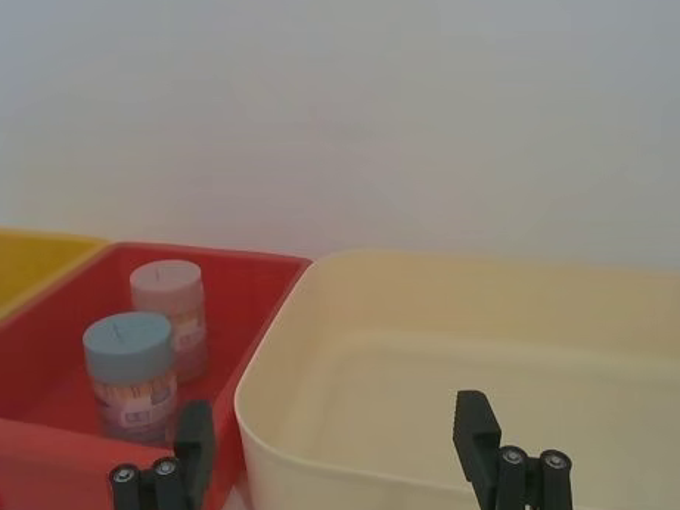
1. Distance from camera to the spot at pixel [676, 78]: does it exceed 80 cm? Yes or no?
No
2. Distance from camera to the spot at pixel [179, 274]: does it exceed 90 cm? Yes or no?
No
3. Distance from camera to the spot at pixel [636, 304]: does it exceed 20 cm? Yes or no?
Yes
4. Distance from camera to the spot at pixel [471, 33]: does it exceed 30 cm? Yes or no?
Yes
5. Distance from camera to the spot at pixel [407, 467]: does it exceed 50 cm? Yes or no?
No
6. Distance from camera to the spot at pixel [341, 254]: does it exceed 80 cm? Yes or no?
No
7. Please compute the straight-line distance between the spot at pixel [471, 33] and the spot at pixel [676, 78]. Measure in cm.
Roughly 15.3 cm
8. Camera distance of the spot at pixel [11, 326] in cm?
Roughly 36.4 cm
